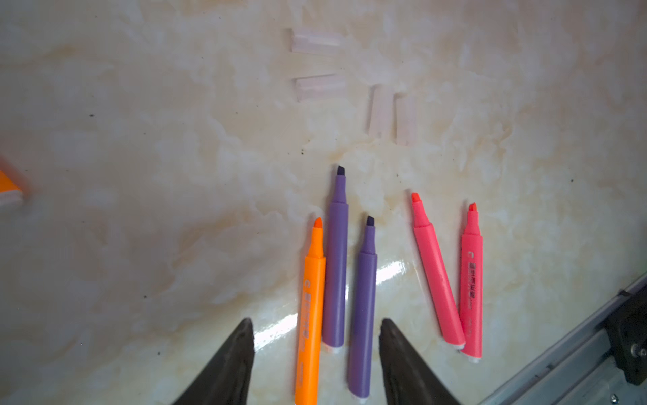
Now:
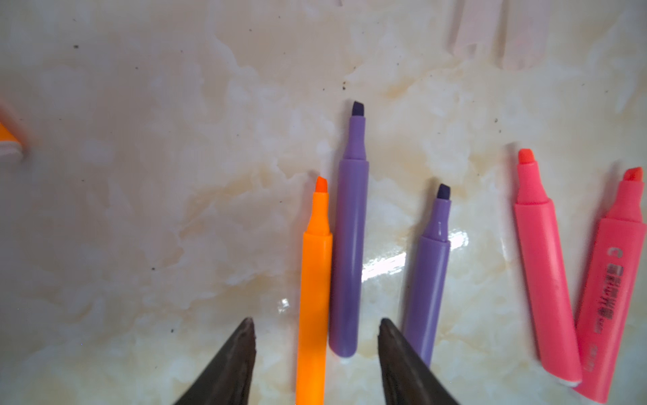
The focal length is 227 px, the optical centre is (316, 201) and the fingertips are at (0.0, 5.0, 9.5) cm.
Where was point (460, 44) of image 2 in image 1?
[372, 130]
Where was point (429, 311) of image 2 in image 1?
[368, 306]
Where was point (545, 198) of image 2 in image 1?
[428, 223]
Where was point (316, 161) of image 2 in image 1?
[284, 202]
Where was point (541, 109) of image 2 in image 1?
[421, 168]
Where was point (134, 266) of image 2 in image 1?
[129, 294]
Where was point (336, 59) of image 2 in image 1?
[297, 134]
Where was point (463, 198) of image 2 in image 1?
[383, 225]
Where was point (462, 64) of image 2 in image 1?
[374, 141]
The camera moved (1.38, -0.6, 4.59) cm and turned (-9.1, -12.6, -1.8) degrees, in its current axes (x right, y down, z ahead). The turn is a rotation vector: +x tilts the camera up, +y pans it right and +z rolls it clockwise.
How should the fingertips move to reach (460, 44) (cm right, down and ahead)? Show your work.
In image 1: (372, 130)
Lens distortion: small
With the camera's turn undone = (372, 130) rotated by (9.1, 12.6, 1.8) degrees = (439, 82)
Shift in y = 82 - 44 = 38 px
Pixels from centre = 82 - 201 = -119 px
Depth = (focal length · move down - pixels from centre · move ahead) / shift = (227 · (-0.6) - (-119) · 4.59) / 38 = (-136.2 - (-546.21)) / 38 = 410.01 / 38 = 10.8 cm
Right of the camera ≈ 6.9 cm
Down from the camera ≈ -7.0 cm
Offset = (right, down, depth) - fingertips = (6.9, -7.0, 10.8) - (0.0, 5.0, 9.5) = (6.9, -12.0, 1.3) cm
Would the fingertips close on that exact spot? no
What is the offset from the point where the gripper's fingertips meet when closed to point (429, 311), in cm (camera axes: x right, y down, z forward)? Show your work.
In image 1: (368, 306)
Lens distortion: small
With the camera's turn undone = (368, 306) rotated by (9.1, 12.6, 1.8) degrees = (416, 273)
Shift in y = 273 - 311 = -38 px
Pixels from centre = 273 - 201 = 72 px
Depth = (focal length · move down - pixels from centre · move ahead) / shift = (227 · (-0.6) - 72 · 4.59) / (-38) = (-136.2 - 330.48) / (-38) = -466.68 / (-38) = 12.3 cm
Right of the camera ≈ 6.1 cm
Down from the camera ≈ 5.6 cm
Offset = (right, down, depth) - fingertips = (6.1, 5.6, 12.3) - (0.0, 5.0, 9.5) = (6.1, 0.6, 2.8) cm
Would the fingertips close on that exact spot? no
